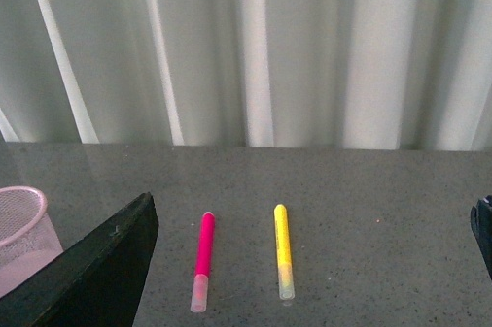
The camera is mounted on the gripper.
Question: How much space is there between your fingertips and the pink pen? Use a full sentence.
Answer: Measured at the fingertips, my distance to the pink pen is 14.9 in.

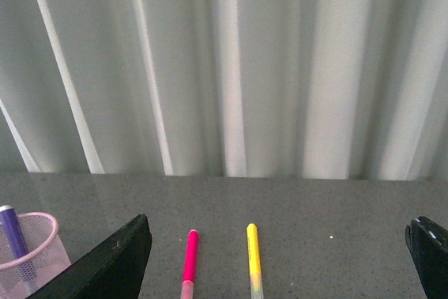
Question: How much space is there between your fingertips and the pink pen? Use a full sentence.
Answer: Measured at the fingertips, my distance to the pink pen is 15.1 in.

